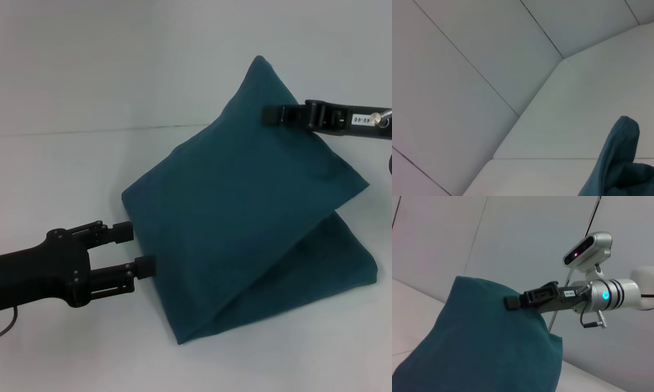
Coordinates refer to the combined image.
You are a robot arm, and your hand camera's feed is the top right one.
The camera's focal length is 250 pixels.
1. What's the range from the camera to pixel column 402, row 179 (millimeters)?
756 mm.
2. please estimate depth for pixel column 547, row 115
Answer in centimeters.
82.9 cm.
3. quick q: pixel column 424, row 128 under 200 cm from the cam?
Yes.
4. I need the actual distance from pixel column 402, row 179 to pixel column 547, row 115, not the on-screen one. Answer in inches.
19.3 in.
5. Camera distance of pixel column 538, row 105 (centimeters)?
95.7 cm.
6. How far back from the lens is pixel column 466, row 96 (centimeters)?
90.6 cm.
